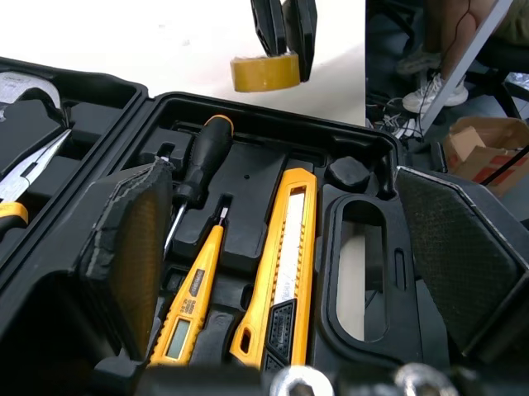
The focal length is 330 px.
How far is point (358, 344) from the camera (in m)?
0.148
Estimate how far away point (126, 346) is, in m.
0.067
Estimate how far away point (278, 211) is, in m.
0.202
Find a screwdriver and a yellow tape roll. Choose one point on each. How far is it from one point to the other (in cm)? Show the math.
Screwdriver: pixel (186, 315), depth ≈ 15.8 cm
Yellow tape roll: pixel (254, 74), depth ≈ 20.5 cm
Gap in the image plane ≈ 13.8 cm
Depth gap = 20.5 - 15.8 = 4.7 cm
Total distance = √(gap in the image plane² + depth gap²) = √(13.8² + 4.7²) = 14.6 cm
